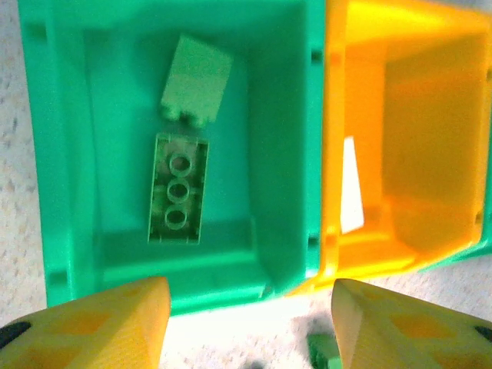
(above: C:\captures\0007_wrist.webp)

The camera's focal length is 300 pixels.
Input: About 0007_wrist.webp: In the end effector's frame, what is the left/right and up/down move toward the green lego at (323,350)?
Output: right: 2.3 inches, down: 6.0 inches
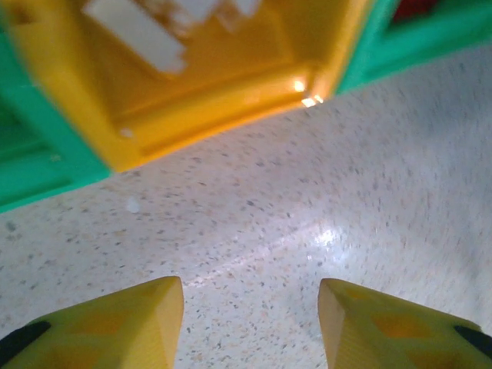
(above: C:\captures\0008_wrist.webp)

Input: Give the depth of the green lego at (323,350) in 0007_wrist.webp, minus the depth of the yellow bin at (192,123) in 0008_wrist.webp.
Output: 4.0 inches
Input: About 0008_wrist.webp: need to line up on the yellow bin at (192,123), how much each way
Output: left: 1.0 inches, up: 1.4 inches
